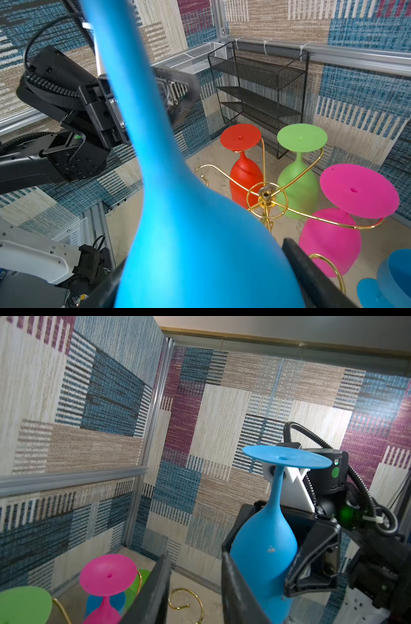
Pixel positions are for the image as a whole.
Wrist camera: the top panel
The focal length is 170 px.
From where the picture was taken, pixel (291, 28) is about 19 in away.
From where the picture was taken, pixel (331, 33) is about 16 in away.
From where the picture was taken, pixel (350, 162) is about 21 in away.
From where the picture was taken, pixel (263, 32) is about 22 in away.
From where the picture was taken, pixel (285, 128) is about 12 in away.
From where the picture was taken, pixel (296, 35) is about 19 in away.
